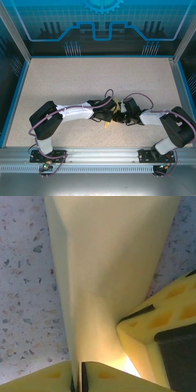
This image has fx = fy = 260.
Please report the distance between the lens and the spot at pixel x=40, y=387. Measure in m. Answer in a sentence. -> It's roughly 0.070 m from the lens.
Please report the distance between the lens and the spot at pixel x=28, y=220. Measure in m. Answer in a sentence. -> It's roughly 0.109 m from the lens.
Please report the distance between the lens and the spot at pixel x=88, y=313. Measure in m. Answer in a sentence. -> It's roughly 0.112 m from the lens.
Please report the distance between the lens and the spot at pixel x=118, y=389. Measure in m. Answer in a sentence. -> It's roughly 0.071 m from the lens.
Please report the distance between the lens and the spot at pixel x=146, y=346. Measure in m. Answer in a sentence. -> It's roughly 0.086 m from the lens.
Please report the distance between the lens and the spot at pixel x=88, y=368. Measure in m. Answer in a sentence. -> It's roughly 0.082 m from the lens.
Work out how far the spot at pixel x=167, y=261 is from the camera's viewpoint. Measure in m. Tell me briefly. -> Maybe 0.127 m.
